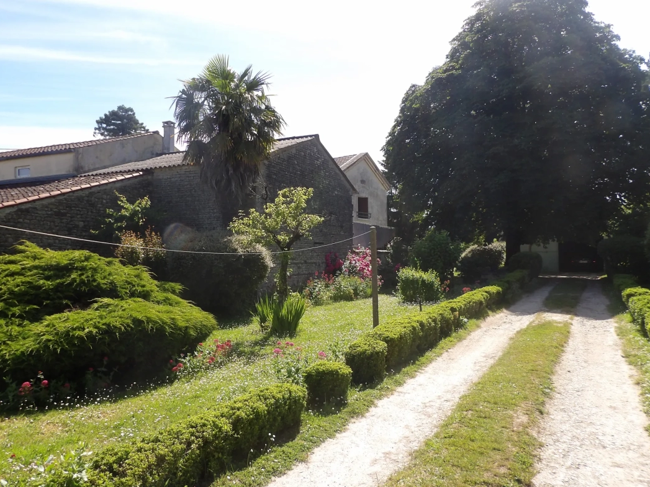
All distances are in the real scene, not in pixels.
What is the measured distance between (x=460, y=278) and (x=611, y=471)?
17387 millimetres

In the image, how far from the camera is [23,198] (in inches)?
470

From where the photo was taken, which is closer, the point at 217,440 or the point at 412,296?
the point at 217,440

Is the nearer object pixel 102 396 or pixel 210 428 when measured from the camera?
pixel 210 428

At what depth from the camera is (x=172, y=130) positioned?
25928 millimetres

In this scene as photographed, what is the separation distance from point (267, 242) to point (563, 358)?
7210 mm

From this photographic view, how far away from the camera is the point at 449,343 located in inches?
407

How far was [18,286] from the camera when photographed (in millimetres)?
7099

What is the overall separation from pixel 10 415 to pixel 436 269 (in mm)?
15309

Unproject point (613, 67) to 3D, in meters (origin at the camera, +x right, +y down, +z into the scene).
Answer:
(12.63, -7.69, 19.87)

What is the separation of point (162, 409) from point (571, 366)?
727cm

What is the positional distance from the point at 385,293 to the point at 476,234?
26.4 ft

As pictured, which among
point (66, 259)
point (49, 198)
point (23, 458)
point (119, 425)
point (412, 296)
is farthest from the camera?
point (412, 296)

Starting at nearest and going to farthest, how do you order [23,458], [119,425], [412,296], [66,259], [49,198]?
[23,458] → [119,425] → [66,259] → [49,198] → [412,296]

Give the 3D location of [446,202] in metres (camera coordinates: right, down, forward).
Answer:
(6.10, -2.07, 22.69)

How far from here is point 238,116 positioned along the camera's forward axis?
13.6 m

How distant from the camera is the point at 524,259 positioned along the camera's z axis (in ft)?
76.5

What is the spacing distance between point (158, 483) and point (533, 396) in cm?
532

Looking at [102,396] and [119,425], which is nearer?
[119,425]

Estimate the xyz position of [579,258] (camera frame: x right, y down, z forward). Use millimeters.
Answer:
(16980, 995, 30241)

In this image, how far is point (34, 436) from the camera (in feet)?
16.0

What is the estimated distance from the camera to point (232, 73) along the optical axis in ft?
44.5

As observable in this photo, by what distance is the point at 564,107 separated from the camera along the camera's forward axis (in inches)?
797
